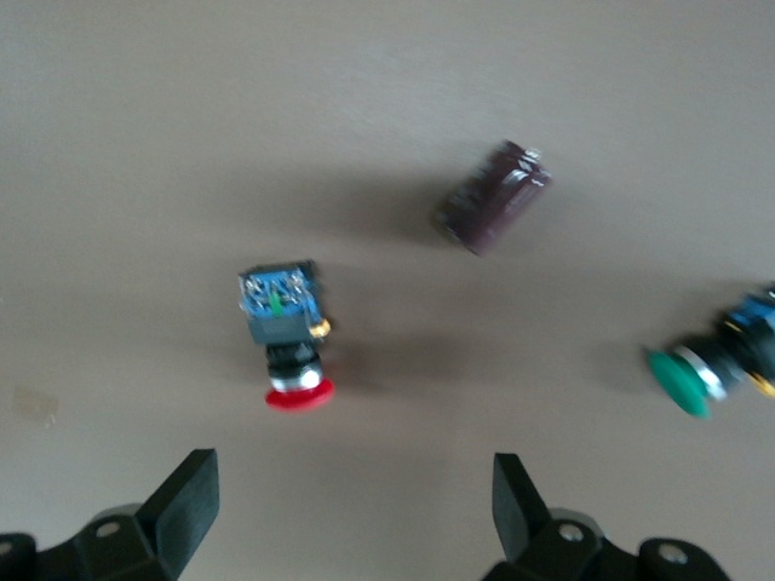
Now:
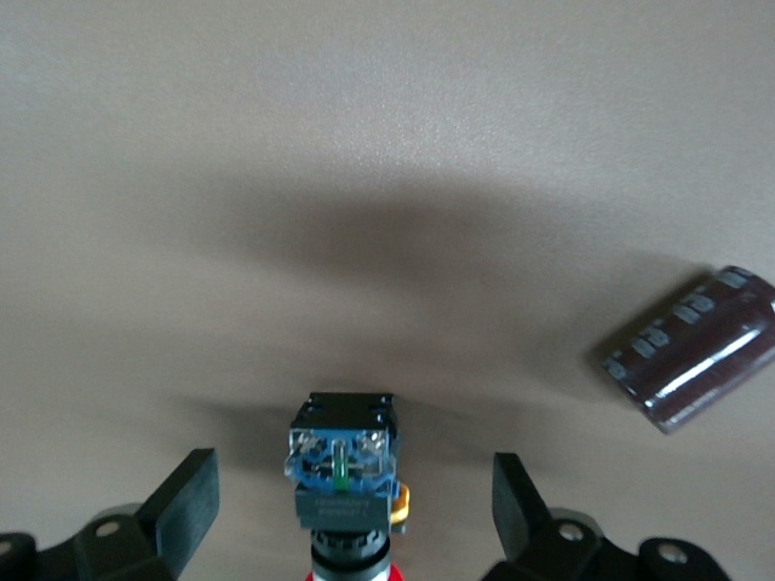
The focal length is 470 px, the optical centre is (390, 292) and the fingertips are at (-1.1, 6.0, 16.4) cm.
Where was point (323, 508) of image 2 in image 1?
[267, 328]
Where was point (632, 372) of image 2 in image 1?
[450, 216]
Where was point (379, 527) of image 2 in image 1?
[305, 338]
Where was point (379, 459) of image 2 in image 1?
[298, 291]
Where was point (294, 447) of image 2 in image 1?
[243, 289]
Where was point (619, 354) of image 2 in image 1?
[443, 207]
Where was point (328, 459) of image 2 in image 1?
[266, 295]
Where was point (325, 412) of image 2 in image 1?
[262, 267]
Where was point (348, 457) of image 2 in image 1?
[279, 292]
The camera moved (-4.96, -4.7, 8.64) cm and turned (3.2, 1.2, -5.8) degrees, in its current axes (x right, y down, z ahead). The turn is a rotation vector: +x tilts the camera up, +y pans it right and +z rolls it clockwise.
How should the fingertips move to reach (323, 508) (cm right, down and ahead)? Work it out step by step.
In image 1: (267, 328)
Lens distortion: small
Corrected for the turn = (267, 328) rotated by (-3.2, -1.2, 5.8) degrees = (251, 341)
Disparity in y = 341 − 508 = -167 px
Pixels from centre = 341 − 292 = 49 px
Depth = (focal length × move down − pixels from centre × move ahead) / disparity = (470 × (-4.7) − 49 × 8.64) / (-167) = (-2209 − 423.36) / (-167) = -2632.36 / (-167) = 15.8 cm
Right of the camera = (x − centre x) × depth / focal length = (323 − 390) × 15.8 / 470 = -2.3 cm
Down from the camera = (y − centre y) × depth / focal length = (508 − 292) × 15.8 / 470 = 7.3 cm
From the fingertips = (right, down, depth) − fingertips = (-2.3, 7.3, 15.8) − (-1.1, 6.0, 16.4) = (-1.2, 1.3, -0.6) cm
Between the fingers? maybe
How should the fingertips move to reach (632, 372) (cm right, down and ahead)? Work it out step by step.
In image 1: (450, 216)
Lens distortion: small
Corrected for the turn = (450, 216) rotated by (-3.2, -1.2, 5.8) degrees = (446, 249)
Disparity in x = 446 − 632 = -186 px
Pixels from centre = 446 − 390 = 56 px
Depth = (focal length × move right − pixels from centre × move ahead) / disparity = (470 × (-4.96) − 56 × 8.64) / (-186) = (-2331.2 − 483.84) / (-186) = -2815.04 / (-186) = 15.1 cm
Right of the camera = (x − centre x) × depth / focal length = (632 − 390) × 15.1 / 470 = 7.8 cm
Down from the camera = (y − centre y) × depth / focal length = (372 − 292) × 15.1 / 470 = 2.6 cm
From the fingertips = (right, down, depth) − fingertips = (7.8, 2.6, 15.1) − (-1.1, 6.0, 16.4) = (8.9, -3.4, -1.3) cm
Between the fingers? no
